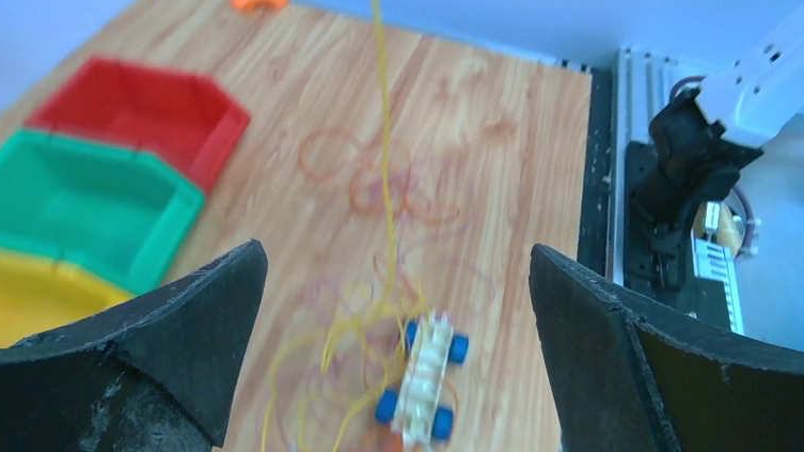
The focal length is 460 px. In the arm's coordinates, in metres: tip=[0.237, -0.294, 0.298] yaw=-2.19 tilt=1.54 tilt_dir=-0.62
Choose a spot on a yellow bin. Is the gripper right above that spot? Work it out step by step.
Yellow bin: at (13, 296)
Spot straight below the gripper: (386, 426)
Offset right in the picture ≈ -0.341 m
Offset up in the picture ≈ 0.102 m
Picture right, in the arm's axes = (cos(yaw), sin(yaw)) = (cos(-2.19), sin(-2.19)) = (-0.580, -0.814)
Picture up, in the arm's axes = (-sin(yaw), cos(yaw)) = (0.814, -0.580)
Move = offset right × picture right + offset up × picture up = -0.341 × (-0.580, -0.814) + 0.102 × (0.814, -0.580) = (0.281, 0.218) m
New position = tip + move = (0.237, -0.294) + (0.281, 0.218) = (0.518, -0.076) m
Length of the move = √(0.281² + 0.218²) = 0.356 m
Lined up (within 0.02 m)? 0.356 ≥ 0.02, so no
